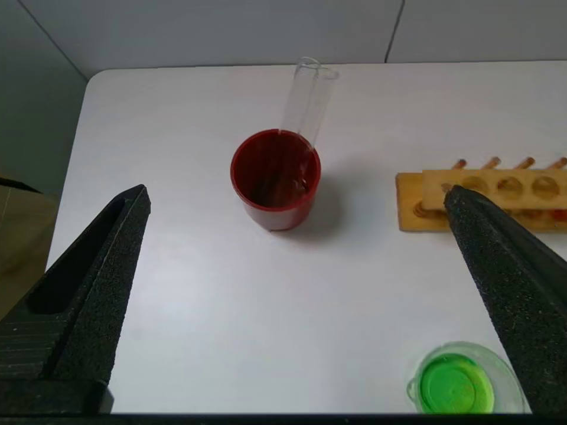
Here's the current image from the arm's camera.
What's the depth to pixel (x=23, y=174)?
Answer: 915mm, roughly.
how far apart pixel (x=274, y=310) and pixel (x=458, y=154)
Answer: Estimated: 271mm.
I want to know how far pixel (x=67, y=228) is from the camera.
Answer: Its depth is about 432mm.
